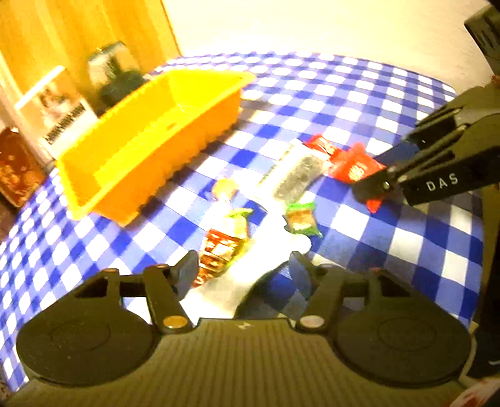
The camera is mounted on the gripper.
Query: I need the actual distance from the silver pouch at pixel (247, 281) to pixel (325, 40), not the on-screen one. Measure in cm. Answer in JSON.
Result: {"value_cm": 52.9}
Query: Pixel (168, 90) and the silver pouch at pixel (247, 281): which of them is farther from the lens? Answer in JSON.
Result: {"value": "pixel (168, 90)"}
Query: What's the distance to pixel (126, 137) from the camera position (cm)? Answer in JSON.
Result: {"value_cm": 36.5}
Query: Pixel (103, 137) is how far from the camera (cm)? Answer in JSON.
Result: {"value_cm": 33.6}
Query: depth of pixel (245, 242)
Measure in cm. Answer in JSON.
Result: {"value_cm": 19.8}
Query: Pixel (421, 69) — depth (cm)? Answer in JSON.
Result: {"value_cm": 32.8}
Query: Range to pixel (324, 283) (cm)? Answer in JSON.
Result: {"value_cm": 8.1}
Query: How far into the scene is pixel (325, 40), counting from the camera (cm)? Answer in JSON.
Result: {"value_cm": 42.1}
